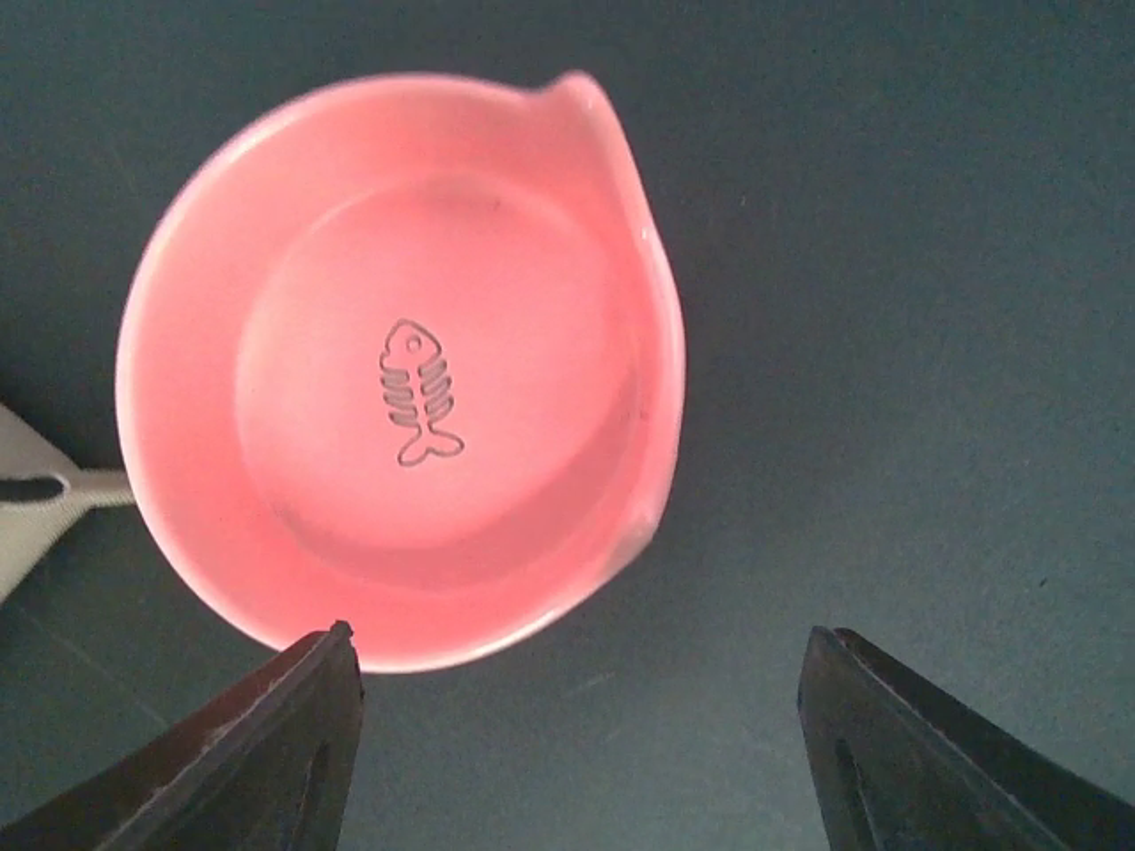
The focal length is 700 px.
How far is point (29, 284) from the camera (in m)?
0.211
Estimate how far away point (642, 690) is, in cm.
16.9
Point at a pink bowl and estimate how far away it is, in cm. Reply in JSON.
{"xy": [403, 350], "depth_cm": 17.6}
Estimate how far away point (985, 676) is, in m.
0.155
